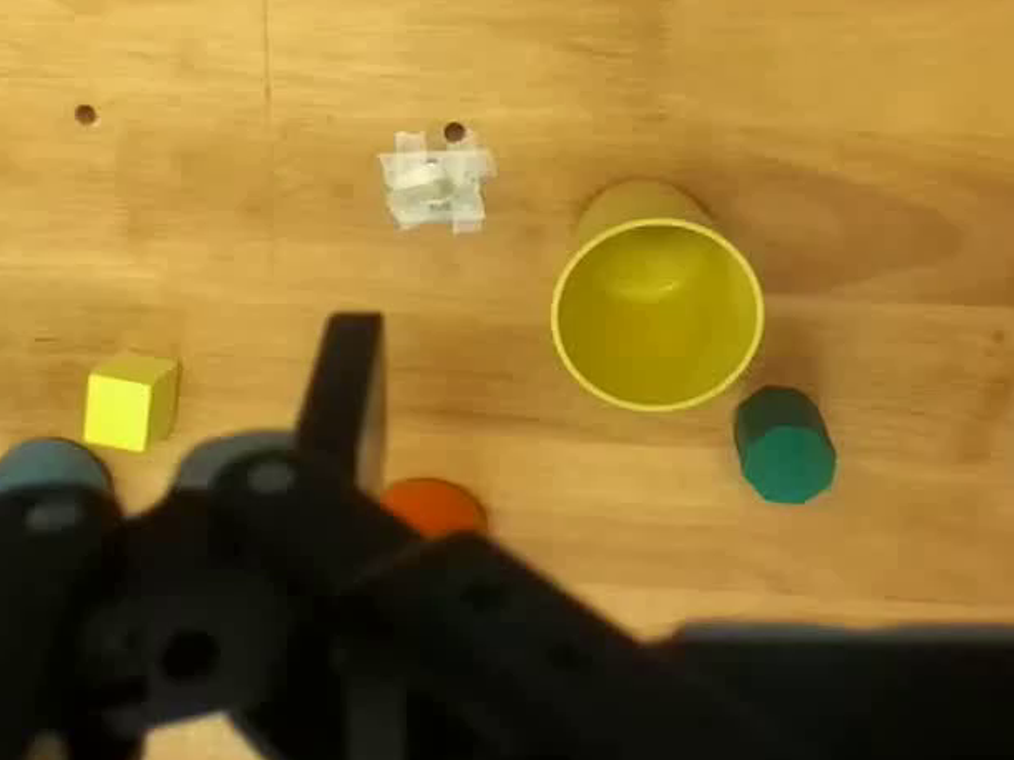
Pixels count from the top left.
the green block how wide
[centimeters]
about 3.9 centimeters
